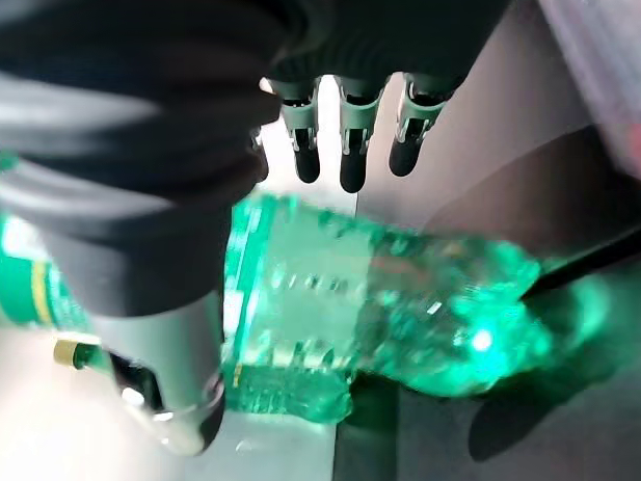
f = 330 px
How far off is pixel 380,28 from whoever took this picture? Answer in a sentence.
That's 2.9 in.
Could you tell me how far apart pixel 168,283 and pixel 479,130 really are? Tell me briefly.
roughly 7.8 in
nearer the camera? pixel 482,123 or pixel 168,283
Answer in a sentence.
Pixel 168,283 is nearer.
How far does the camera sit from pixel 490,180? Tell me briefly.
Roughly 7.3 in from the viewpoint.
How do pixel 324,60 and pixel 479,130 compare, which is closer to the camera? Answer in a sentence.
Pixel 324,60 is the nearer one.
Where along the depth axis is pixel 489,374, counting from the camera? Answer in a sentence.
It's 4.9 in away.
